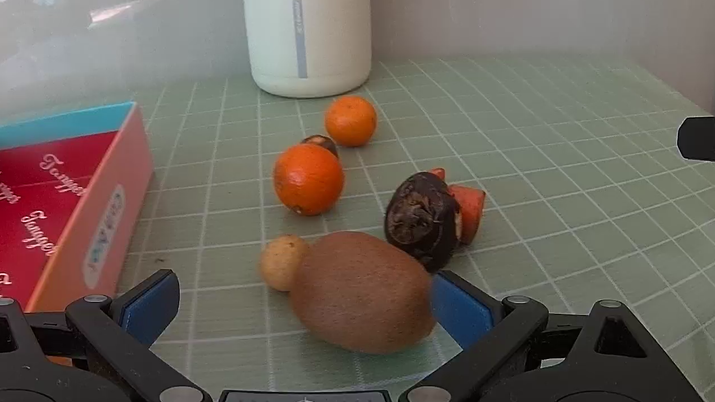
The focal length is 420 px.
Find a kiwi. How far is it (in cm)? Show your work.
Location: (360, 294)
Opposite edges: (342, 347), (389, 244)
Size in pixels = sqrt((389 - 342)**2 + (347 - 244)**2) = 113 px
True size ~ 4.5 cm
Depth = focal length * true size / size in pixels = 420 * 4.5 / 113 = 16.7 cm
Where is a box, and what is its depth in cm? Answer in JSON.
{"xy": [27, 212], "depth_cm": 27.6}
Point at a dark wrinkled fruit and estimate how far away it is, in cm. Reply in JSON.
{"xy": [423, 212], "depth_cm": 19.5}
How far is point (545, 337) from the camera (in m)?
0.081
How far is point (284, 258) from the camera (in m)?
0.195
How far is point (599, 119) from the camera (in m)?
0.345
